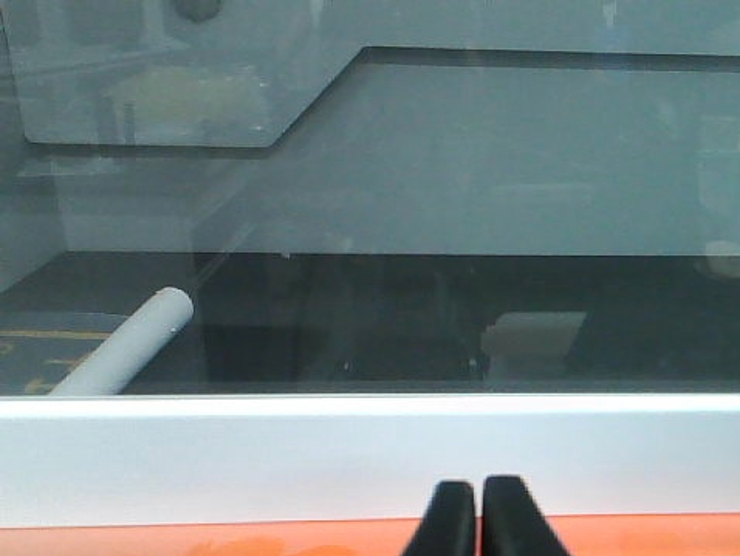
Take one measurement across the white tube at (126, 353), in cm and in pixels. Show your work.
Actual span ≈ 3.3 cm
Edge pixels: (110, 337), (140, 368)
Span in pixels = √((140 − 110)² + (368 − 337)²) = 43 px
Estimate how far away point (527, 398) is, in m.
0.210
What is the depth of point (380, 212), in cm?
91.3
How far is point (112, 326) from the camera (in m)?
0.717
